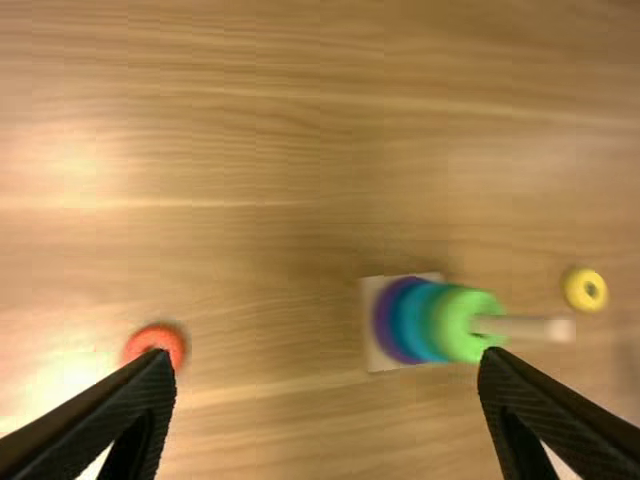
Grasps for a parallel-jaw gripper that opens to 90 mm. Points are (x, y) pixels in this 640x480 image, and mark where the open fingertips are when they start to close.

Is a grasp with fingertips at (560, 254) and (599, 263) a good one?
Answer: No

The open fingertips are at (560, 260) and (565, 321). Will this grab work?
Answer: No

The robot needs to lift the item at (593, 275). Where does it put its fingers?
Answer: [[574, 261], [582, 320]]

